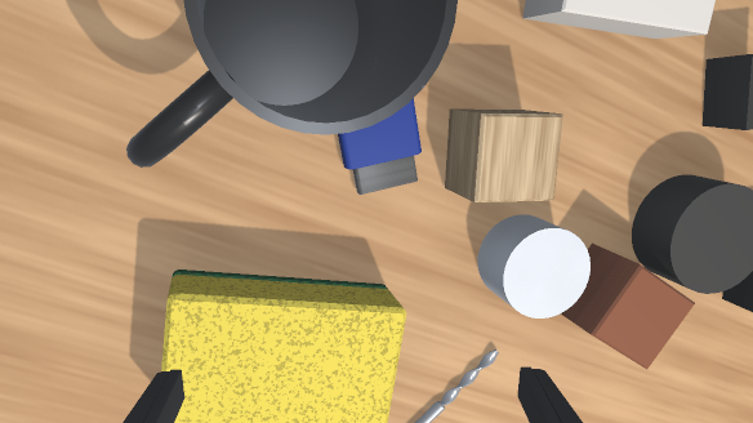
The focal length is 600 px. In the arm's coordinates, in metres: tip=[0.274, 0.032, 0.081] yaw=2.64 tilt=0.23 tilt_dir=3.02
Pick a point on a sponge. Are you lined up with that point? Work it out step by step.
Sponge: pixel (281, 356)
Where the gripper would land: (277, 218)
Offset right in the image ~ -0.004 m
Offset up in the image ~ -0.049 m
Image right, in the arm's axes = (cos(yaw), sin(yaw)) = (cos(2.64), sin(2.64)) = (-0.877, 0.481)
Image up, in the arm's axes = (-sin(yaw), cos(yaw)) = (-0.481, -0.877)
Move = offset right * image right + offset up * image up = -0.004 * (-0.877, 0.481) + (-0.049) * (-0.481, -0.877) = (0.027, 0.041) m
Target = tip + move = (0.274, 0.032) + (0.027, 0.041) = (0.301, 0.073) m
Distance to move = sqrt(0.027**2 + 0.041**2) = 0.049 m
Lined up (within 0.02 m)? 0.049 >= 0.02, so no
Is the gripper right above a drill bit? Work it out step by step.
Drill bit: pixel (445, 400)
Where the gripper would land: (277, 218)
Offset right in the image ~ 0.079 m
Offset up in the image ~ -0.097 m
Image right, in the arm's axes = (cos(yaw), sin(yaw)) = (cos(2.64), sin(2.64)) = (-0.877, 0.481)
Image up, in the arm's axes = (-sin(yaw), cos(yaw)) = (-0.481, -0.877)
Move = offset right * image right + offset up * image up = 0.079 * (-0.877, 0.481) + (-0.097) * (-0.481, -0.877) = (-0.023, 0.123) m
Target = tip + move = (0.274, 0.032) + (-0.023, 0.123) = (0.251, 0.155) m
Distance to move = sqrt((-0.023)**2 + 0.123**2) = 0.125 m
Lined up (within 0.02 m)? 0.125 >= 0.02, so no
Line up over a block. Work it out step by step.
Block: pixel (503, 155)
Where the gripper would land: (277, 218)
Offset right in the image ~ 0.087 m
Offset up in the image ~ 0.028 m
Image right, in the arm's axes = (cos(yaw), sin(yaw)) = (cos(2.64), sin(2.64)) = (-0.877, 0.481)
Image up, in the arm's axes = (-sin(yaw), cos(yaw)) = (-0.481, -0.877)
Move = offset right * image right + offset up * image up = 0.087 * (-0.877, 0.481) + 0.028 * (-0.481, -0.877) = (-0.090, 0.017) m
Target = tip + move = (0.274, 0.032) + (-0.090, 0.017) = (0.184, 0.049) m
Distance to move = sqrt((-0.090)**2 + 0.017**2) = 0.092 m
Lined up already (within 0.02 m)? 0.092 >= 0.02, so no
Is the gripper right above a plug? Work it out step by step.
Plug: pixel (383, 151)
Where the gripper would land: (277, 218)
Offset right in the image ~ 0.045 m
Offset up in the image ~ 0.029 m
Image right, in the arm's axes = (cos(yaw), sin(yaw)) = (cos(2.64), sin(2.64)) = (-0.877, 0.481)
Image up, in the arm's axes = (-sin(yaw), cos(yaw)) = (-0.481, -0.877)
Move = offset right * image right + offset up * image up = 0.045 * (-0.877, 0.481) + 0.029 * (-0.481, -0.877) = (-0.053, -0.004) m
Target = tip + move = (0.274, 0.032) + (-0.053, -0.004) = (0.221, 0.028) m
Distance to move = sqrt((-0.053)**2 + (-0.004)**2) = 0.053 m
Lined up (within 0.02 m)? 0.053 >= 0.02, so no
